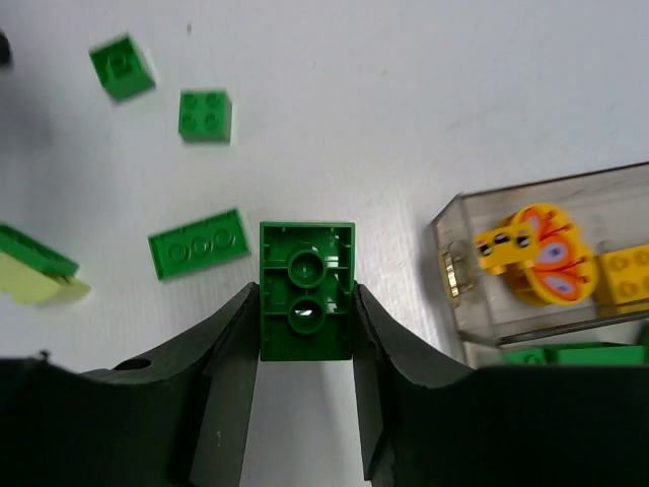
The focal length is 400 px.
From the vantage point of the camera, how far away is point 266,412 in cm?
25.9

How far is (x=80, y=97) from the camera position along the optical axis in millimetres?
298

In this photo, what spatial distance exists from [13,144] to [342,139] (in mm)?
246

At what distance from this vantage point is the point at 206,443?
76 mm

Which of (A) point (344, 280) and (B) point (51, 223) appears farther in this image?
(B) point (51, 223)

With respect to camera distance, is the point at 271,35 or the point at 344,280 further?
the point at 271,35

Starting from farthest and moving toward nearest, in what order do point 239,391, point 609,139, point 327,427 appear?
point 609,139 → point 327,427 → point 239,391

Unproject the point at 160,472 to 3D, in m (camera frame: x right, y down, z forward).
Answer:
(-0.026, 0.035, 0.062)

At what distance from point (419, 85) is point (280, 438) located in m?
0.264

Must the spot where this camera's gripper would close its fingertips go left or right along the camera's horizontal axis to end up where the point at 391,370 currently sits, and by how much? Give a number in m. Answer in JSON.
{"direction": "right", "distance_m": 0.018}

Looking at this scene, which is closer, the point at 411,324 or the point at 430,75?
the point at 411,324

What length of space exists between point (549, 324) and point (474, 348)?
0.055m

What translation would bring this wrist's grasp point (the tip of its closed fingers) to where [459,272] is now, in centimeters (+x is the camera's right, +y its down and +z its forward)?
(8.4, -0.3, 7.9)

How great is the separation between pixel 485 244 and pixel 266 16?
237mm

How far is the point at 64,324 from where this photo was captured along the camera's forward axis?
0.273 m

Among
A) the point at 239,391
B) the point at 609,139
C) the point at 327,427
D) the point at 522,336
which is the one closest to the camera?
the point at 239,391

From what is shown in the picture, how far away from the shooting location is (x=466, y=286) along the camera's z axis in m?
0.222

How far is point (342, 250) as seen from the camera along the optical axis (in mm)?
139

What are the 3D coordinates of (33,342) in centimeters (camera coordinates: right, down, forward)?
(-20.1, 6.4, 27.2)

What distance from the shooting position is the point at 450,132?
283 millimetres

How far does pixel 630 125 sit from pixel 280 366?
29.8 centimetres

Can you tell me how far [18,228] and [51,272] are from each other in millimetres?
63

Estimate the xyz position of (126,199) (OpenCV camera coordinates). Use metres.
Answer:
(-0.143, -0.036, 0.285)

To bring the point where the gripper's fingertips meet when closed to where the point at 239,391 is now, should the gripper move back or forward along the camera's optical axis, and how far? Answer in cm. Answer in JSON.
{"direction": "back", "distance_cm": 4.4}

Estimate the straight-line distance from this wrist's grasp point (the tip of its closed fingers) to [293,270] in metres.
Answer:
0.017

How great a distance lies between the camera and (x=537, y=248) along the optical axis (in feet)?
0.665

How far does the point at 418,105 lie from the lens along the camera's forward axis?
0.942 ft
